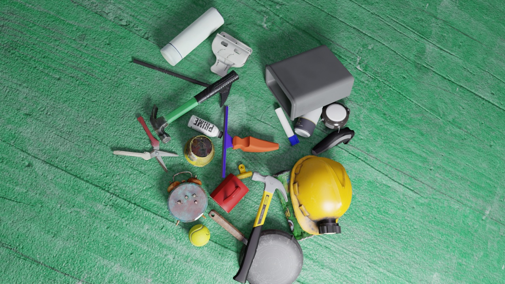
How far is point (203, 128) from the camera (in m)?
1.143
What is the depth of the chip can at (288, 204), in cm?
115.9
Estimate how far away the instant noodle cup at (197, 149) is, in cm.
111.8
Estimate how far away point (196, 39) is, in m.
1.148
